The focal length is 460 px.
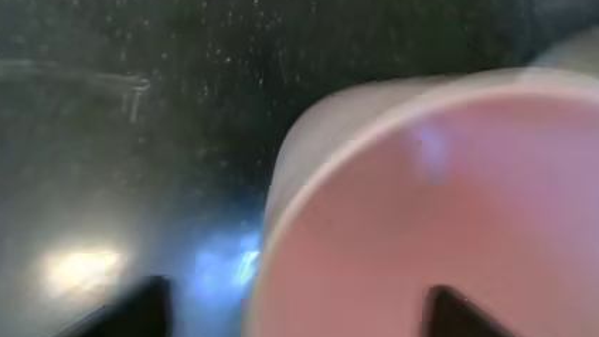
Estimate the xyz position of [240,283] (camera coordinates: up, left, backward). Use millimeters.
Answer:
(-38, 20, -149)

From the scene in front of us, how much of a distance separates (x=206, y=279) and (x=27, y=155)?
0.215 feet

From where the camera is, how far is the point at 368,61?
145 millimetres

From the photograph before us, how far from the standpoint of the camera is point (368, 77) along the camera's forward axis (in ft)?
0.479

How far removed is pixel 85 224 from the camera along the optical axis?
5.37 inches

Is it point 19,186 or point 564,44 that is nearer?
point 19,186

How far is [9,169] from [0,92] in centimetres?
2.2

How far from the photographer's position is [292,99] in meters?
0.142

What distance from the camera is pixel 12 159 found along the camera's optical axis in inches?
5.09

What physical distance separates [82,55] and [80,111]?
1.6 cm

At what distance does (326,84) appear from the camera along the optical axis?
14.3 centimetres

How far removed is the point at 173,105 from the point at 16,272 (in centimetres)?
7.0

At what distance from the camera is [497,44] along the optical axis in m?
0.152

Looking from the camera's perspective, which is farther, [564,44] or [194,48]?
[564,44]

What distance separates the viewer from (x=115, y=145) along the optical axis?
134mm

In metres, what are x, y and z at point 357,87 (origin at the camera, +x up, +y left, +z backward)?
(0.026, -0.018, -0.147)

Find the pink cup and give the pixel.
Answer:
[499,266]
